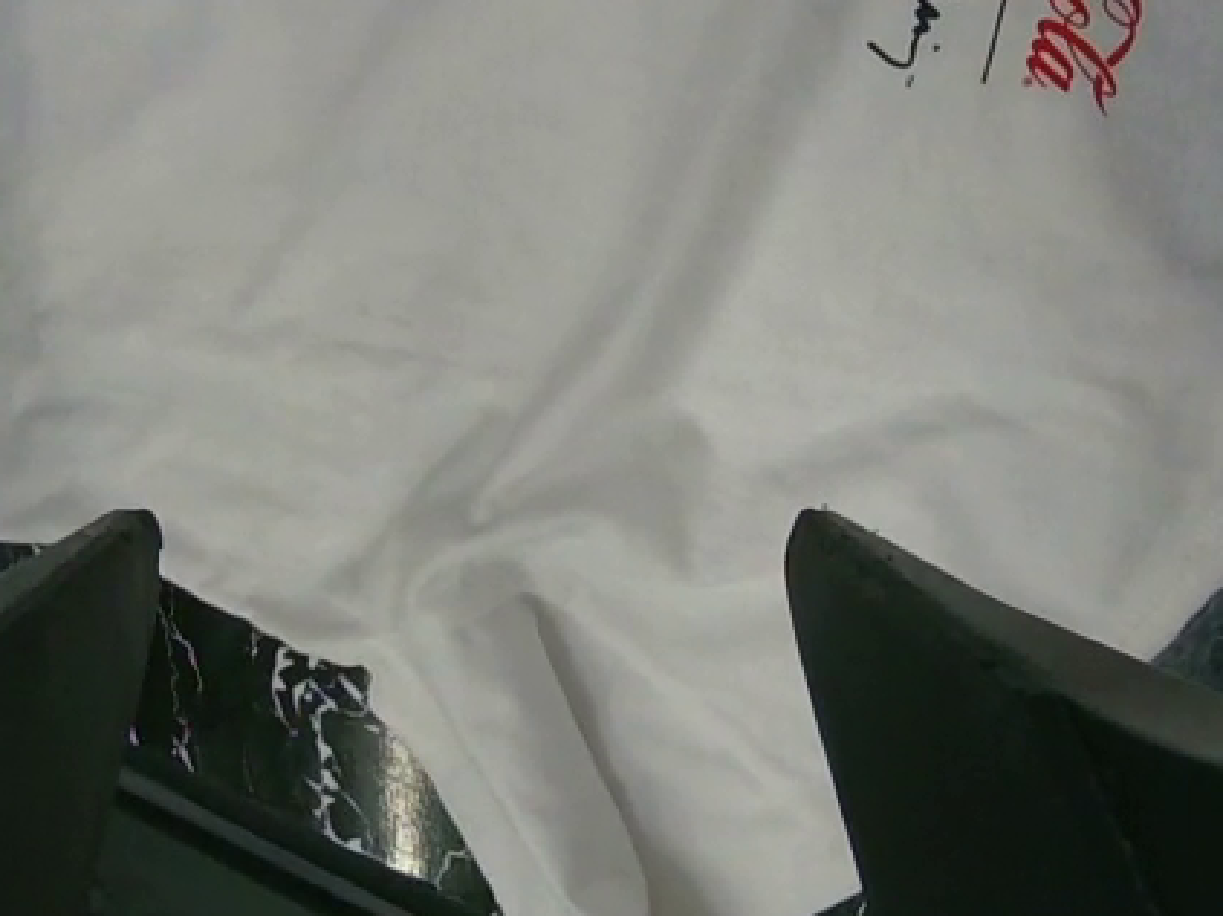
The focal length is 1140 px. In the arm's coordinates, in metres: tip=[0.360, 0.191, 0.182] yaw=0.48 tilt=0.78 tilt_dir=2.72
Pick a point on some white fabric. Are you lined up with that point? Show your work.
White fabric: at (435, 195)
Spot straight below the gripper: (822, 300)
Gap right in the picture: about -0.116 m
Gap up in the picture: about 0.020 m
Picture right, in the arm's axes = (cos(yaw), sin(yaw)) = (cos(0.48), sin(0.48)) = (0.887, 0.462)
Picture up, in the arm's axes = (-sin(yaw), cos(yaw)) = (-0.462, 0.887)
Move = gap right * picture right + gap up * picture up = -0.116 * (0.887, 0.462) + 0.020 * (-0.462, 0.887) = (-0.112, -0.036) m
New position = tip + move = (0.360, 0.191) + (-0.112, -0.036) = (0.248, 0.155) m
Length of the move = sqrt((-0.112)^2 + (-0.036)^2) = 0.118 m
Lined up (within 0.02 m)? 0.118 >= 0.02, so no
